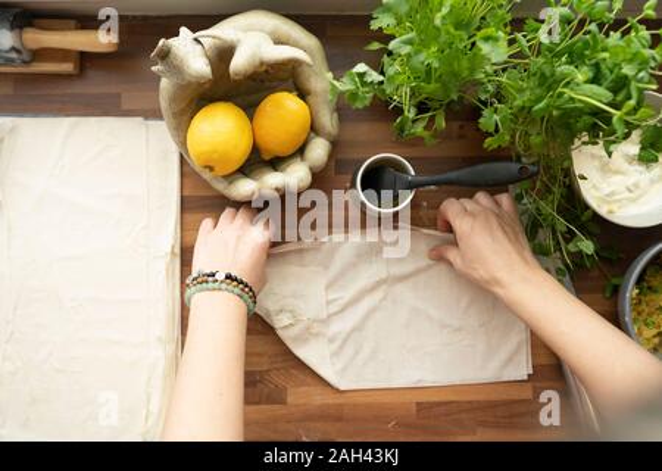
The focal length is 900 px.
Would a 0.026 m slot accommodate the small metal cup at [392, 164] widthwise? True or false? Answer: false
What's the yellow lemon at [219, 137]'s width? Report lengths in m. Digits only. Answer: 0.068
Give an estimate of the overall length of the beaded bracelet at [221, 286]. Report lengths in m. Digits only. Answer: 0.068
